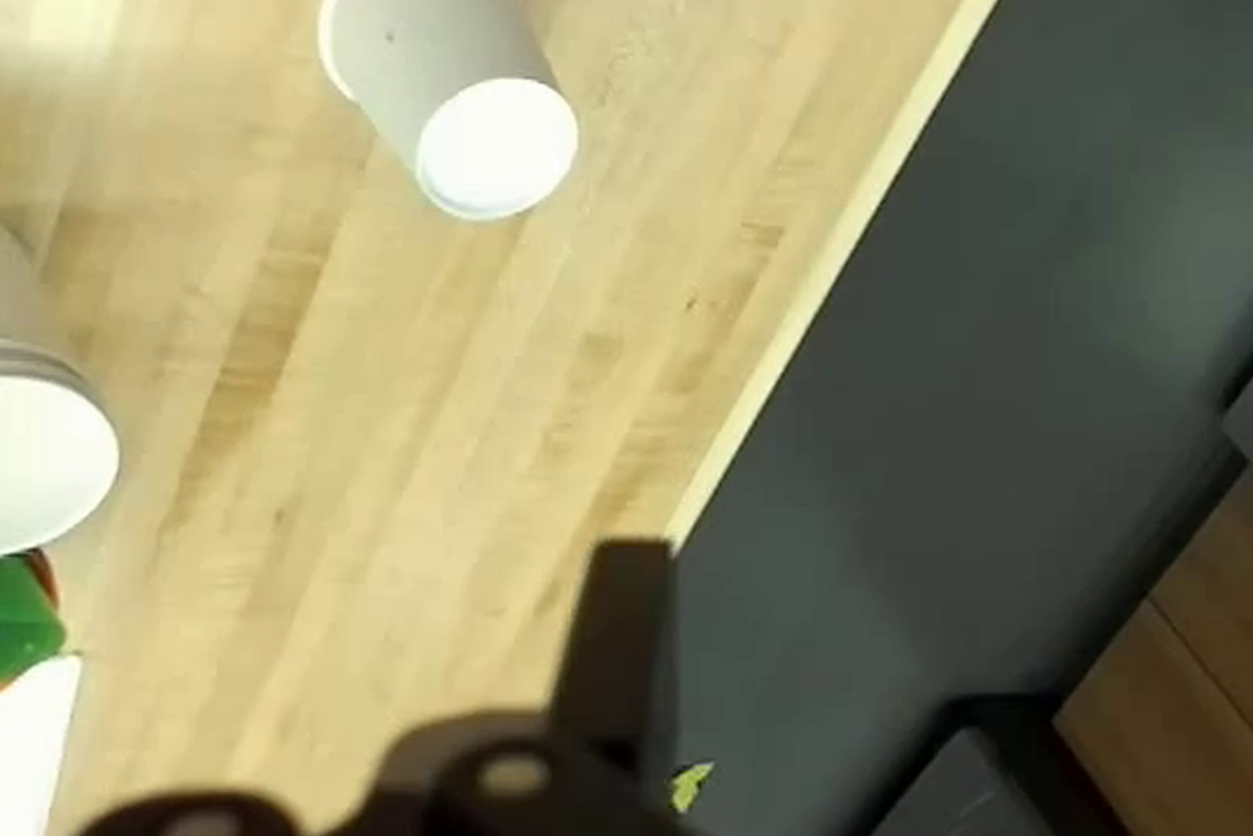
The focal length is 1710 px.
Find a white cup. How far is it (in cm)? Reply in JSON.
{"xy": [436, 59], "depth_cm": 57.6}
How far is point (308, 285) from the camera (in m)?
0.702
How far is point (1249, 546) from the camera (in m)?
2.733
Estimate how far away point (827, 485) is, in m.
2.479
